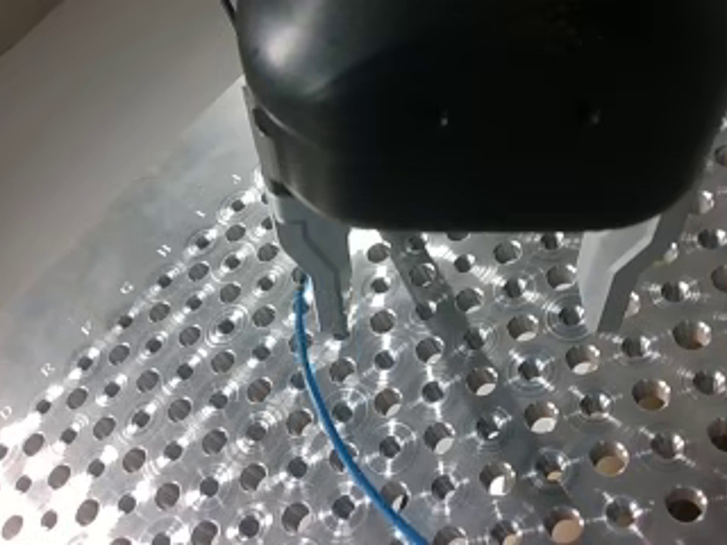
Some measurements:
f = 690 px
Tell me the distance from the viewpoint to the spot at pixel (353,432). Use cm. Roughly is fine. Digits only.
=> 20
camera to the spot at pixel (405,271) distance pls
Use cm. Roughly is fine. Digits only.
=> 22
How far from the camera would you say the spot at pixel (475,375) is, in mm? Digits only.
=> 194
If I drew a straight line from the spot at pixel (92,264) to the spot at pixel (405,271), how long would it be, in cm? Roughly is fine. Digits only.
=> 14
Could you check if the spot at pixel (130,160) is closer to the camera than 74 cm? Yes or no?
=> No.
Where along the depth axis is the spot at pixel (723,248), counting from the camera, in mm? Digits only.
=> 186
